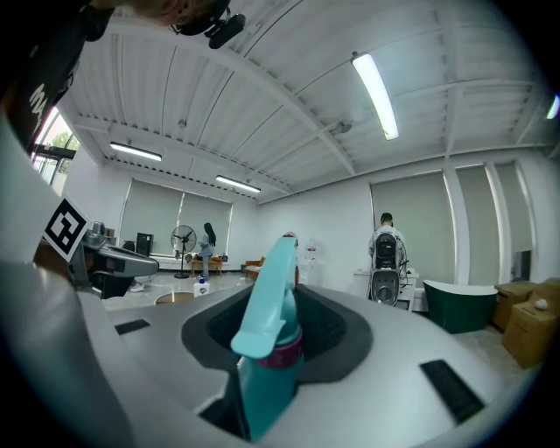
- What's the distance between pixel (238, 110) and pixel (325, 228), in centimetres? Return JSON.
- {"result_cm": 274.2}
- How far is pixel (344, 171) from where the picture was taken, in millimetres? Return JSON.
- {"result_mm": 2579}
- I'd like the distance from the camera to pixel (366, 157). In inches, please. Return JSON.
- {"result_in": 83.1}
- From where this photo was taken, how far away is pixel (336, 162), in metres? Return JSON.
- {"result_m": 2.431}
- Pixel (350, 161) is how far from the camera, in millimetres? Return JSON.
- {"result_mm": 2225}
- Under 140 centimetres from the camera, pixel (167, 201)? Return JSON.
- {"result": false}
